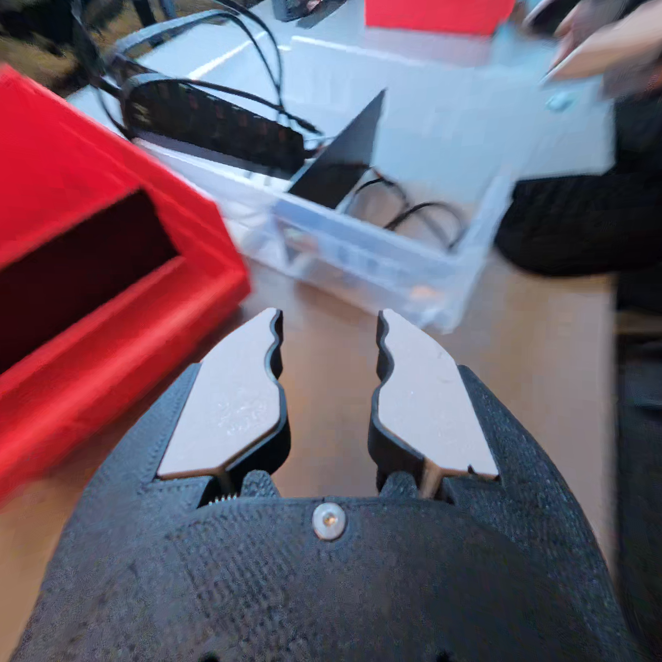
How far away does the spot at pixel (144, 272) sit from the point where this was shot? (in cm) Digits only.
26.1

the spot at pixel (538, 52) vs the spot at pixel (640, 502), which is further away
spot at pixel (538, 52)

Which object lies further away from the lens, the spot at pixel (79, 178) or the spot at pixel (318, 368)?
spot at pixel (79, 178)

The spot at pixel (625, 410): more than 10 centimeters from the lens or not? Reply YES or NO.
YES

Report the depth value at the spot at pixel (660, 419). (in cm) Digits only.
19.6

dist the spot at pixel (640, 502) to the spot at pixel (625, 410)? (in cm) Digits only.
6.5

